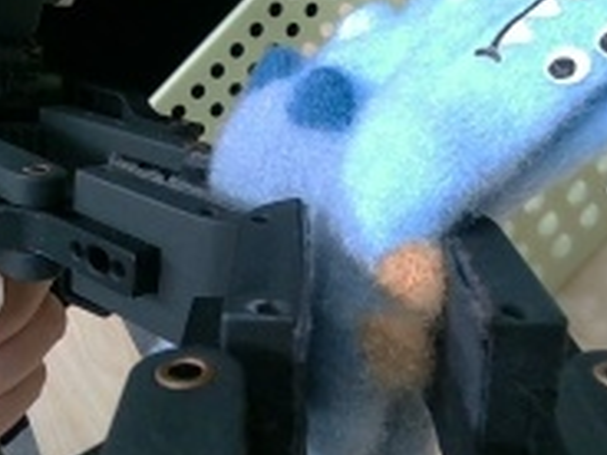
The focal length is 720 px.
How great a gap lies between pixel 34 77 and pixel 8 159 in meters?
0.06

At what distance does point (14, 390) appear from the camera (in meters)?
0.20

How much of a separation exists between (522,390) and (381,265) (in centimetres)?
2.5

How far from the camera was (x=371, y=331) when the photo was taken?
0.09m

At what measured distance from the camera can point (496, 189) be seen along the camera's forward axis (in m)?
0.09

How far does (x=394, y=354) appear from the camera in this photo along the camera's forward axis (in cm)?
9.1

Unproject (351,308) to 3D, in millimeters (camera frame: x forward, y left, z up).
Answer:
(93, -6, -10)

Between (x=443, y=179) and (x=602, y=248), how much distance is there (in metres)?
0.21

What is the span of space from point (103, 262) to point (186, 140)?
0.166 feet

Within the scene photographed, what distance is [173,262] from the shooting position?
4.64 inches

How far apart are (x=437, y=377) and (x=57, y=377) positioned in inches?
15.54

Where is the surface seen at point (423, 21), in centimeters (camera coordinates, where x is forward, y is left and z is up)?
(9.9, -1.7, 2.9)

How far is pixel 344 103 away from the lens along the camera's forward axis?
101 millimetres

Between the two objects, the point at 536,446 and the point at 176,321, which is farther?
the point at 176,321

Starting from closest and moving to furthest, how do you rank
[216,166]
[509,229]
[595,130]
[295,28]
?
[595,130] → [216,166] → [509,229] → [295,28]

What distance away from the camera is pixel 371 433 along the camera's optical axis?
0.308ft

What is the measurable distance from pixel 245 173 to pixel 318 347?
30 millimetres

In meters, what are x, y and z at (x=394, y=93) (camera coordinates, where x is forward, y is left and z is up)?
(0.094, -0.012, 0.018)

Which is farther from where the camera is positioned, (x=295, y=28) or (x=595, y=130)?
(x=295, y=28)

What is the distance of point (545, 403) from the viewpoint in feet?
0.24

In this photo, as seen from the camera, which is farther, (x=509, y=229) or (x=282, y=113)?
(x=509, y=229)

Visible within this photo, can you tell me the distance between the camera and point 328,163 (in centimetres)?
10.0

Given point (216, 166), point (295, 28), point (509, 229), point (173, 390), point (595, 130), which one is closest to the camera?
point (173, 390)
